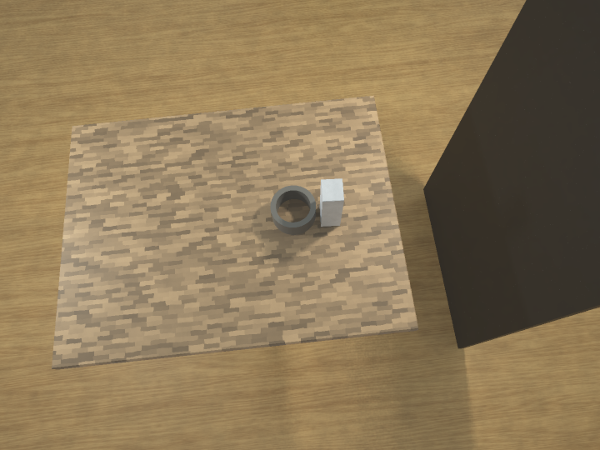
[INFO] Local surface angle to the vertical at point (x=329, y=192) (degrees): 90
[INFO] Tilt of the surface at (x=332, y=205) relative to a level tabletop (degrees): 89
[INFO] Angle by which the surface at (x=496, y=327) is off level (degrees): 90
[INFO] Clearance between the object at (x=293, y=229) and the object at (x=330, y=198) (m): 0.010
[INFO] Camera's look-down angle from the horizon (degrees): 70
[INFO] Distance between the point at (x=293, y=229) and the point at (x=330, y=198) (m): 0.134
